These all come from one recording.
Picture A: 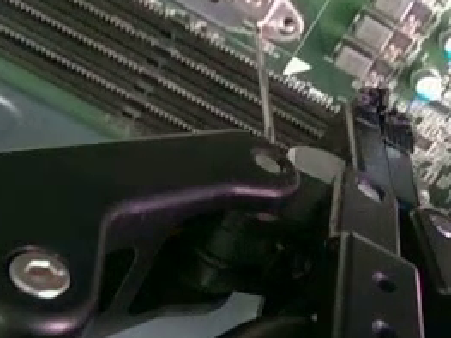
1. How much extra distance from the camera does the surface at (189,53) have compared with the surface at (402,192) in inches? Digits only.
3.2
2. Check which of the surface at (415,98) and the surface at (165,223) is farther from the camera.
surface at (415,98)
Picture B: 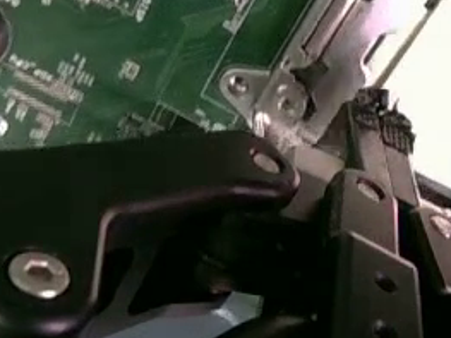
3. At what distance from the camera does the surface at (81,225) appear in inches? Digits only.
3.3
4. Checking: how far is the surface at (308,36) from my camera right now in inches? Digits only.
6.2
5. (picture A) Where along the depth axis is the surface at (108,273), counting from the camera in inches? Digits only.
3.8
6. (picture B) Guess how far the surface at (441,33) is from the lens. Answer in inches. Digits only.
5.9
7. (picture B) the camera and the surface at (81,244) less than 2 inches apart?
No.
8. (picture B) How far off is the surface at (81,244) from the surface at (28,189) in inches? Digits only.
0.4
